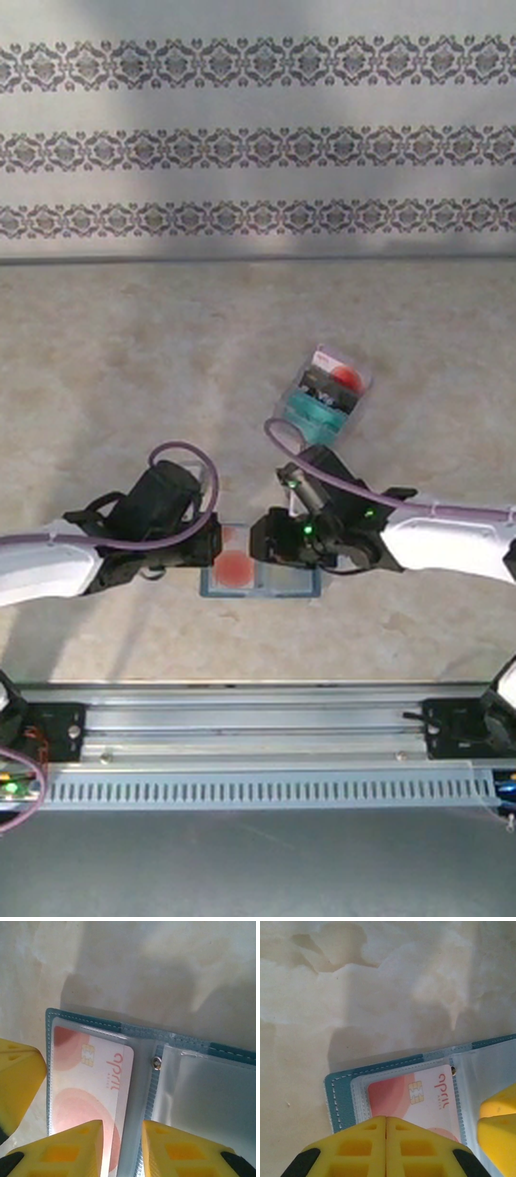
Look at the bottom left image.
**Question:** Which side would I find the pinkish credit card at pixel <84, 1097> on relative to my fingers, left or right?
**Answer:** Left

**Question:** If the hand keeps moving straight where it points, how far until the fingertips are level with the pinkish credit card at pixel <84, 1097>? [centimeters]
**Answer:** 3 cm

